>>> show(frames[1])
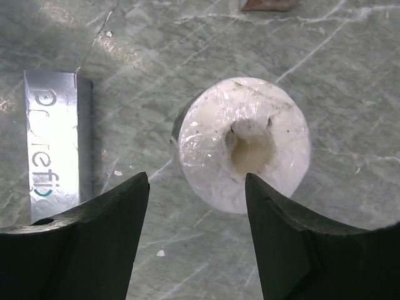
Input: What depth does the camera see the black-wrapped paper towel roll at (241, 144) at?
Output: 17.7 centimeters
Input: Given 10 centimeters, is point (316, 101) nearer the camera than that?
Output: no
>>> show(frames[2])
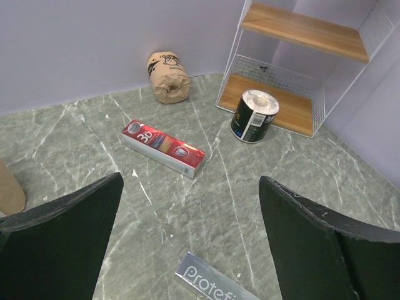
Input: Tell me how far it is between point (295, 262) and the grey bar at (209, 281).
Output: 34.4 centimeters
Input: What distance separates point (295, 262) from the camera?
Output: 9.3 centimeters
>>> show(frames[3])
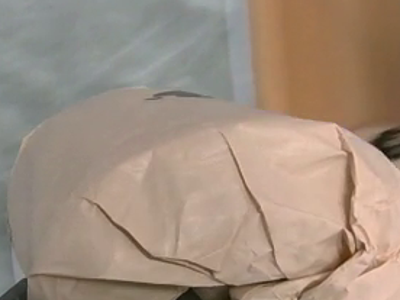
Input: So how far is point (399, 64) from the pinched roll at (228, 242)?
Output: 40.3 centimeters
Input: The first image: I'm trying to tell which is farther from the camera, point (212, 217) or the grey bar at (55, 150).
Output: point (212, 217)
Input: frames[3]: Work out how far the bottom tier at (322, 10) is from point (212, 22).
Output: 9.5 centimeters
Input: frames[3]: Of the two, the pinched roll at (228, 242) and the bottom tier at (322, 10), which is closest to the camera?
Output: the pinched roll
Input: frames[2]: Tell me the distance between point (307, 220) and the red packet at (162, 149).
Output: 48.4 centimeters
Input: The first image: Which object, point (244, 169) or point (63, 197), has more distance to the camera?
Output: point (63, 197)
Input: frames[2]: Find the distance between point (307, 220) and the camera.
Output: 8.3 centimeters
